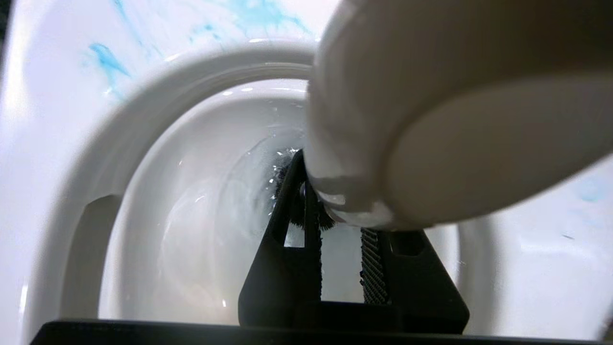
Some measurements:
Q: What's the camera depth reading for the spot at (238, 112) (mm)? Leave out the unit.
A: 262
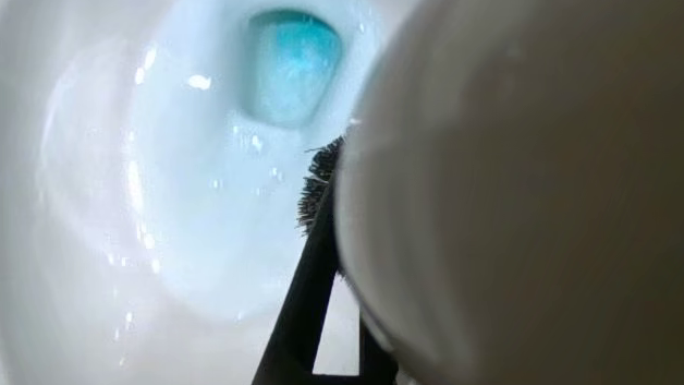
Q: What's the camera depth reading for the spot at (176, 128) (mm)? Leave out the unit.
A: 460
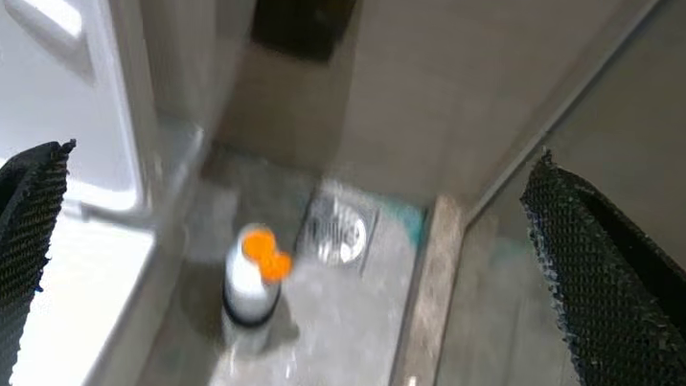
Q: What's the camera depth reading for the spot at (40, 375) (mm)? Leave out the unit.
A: 349
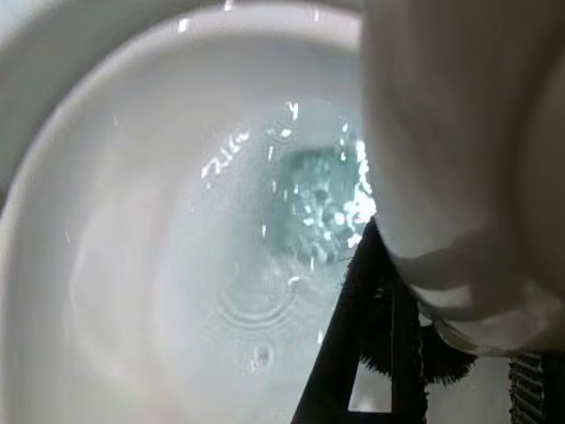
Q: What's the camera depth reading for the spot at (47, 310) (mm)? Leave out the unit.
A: 376
